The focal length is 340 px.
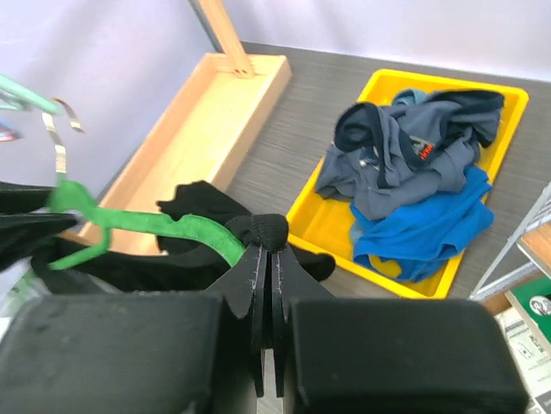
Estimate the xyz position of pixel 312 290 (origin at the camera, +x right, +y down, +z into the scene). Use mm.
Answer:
(9, 22, 89)

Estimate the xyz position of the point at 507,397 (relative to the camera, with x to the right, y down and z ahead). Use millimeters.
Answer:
(20, 16, 29)

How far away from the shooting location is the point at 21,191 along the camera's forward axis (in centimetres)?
27.5

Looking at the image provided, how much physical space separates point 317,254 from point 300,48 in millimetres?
574

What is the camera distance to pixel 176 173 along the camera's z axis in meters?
0.743

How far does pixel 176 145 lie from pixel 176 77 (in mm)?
229

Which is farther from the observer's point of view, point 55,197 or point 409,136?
point 409,136

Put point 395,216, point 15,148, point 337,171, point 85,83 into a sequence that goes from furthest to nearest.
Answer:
point 85,83 → point 15,148 → point 337,171 → point 395,216

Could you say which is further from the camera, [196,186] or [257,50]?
[257,50]

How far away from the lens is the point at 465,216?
0.424 meters

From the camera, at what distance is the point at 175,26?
840 mm

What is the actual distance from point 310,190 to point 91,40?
56.5 centimetres

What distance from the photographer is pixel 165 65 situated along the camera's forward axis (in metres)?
0.856

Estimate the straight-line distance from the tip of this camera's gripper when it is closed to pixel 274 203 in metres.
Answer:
0.480

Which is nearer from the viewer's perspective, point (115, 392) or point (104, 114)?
point (115, 392)

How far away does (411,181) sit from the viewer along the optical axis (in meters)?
0.448

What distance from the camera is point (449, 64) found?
0.655 m

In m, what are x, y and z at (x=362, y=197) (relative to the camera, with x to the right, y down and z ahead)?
(0.123, -0.013, 0.489)

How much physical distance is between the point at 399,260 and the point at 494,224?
0.151 m

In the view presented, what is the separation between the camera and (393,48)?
693mm

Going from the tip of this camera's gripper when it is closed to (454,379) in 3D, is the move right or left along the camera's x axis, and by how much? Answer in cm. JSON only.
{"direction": "right", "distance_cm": 1.9}

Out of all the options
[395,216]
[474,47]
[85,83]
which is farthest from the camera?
[85,83]

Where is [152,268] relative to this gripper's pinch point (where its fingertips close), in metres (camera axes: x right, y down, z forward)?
(-0.102, 0.034, 0.135)

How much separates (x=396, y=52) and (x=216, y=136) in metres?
0.423

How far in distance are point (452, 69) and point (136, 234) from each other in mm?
712

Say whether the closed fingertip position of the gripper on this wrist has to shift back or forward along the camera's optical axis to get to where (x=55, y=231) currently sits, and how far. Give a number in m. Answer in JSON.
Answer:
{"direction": "forward", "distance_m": 0.135}

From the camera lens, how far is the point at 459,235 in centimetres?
40.2
